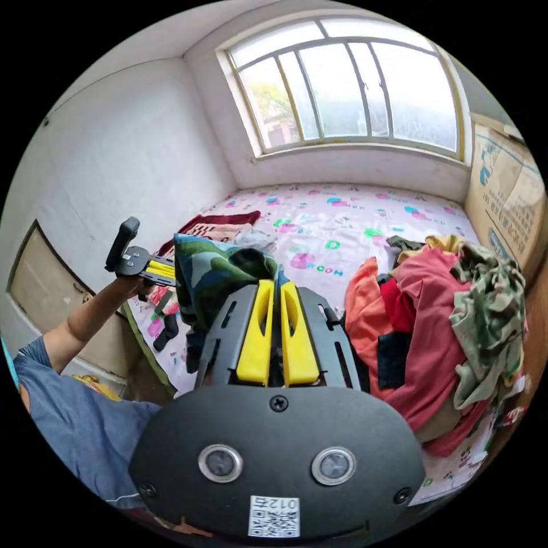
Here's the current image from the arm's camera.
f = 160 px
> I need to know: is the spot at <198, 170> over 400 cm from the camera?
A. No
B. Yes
A
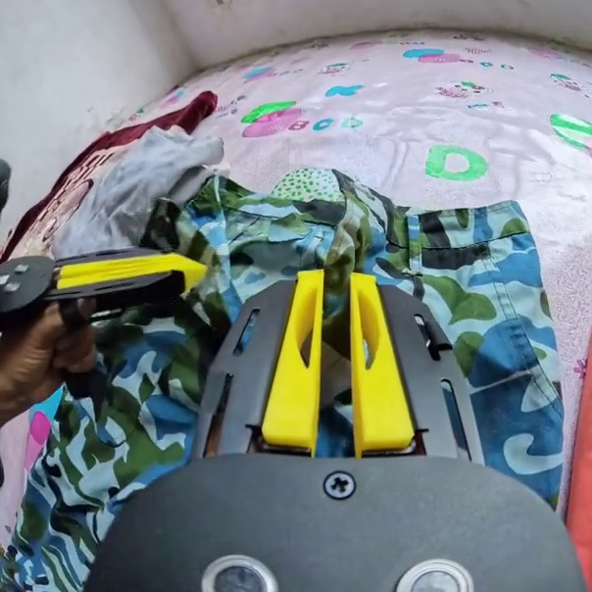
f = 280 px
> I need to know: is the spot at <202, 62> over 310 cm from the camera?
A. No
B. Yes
A
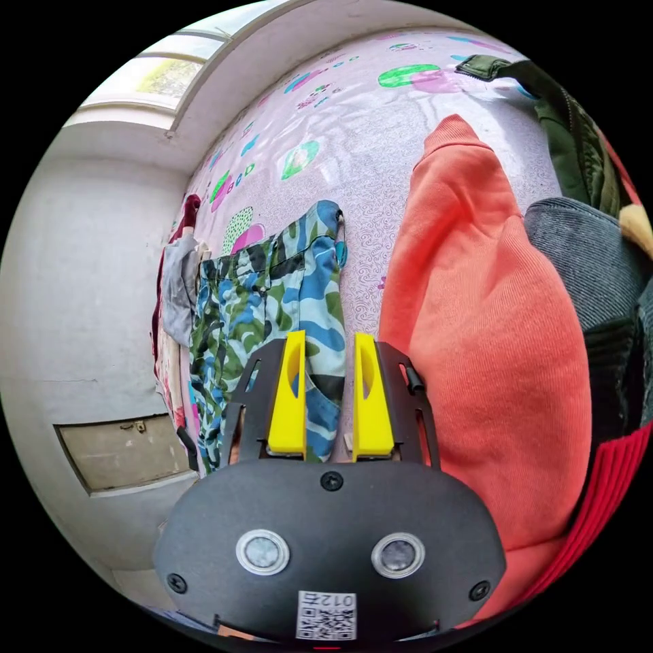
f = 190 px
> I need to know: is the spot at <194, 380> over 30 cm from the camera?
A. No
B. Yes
B
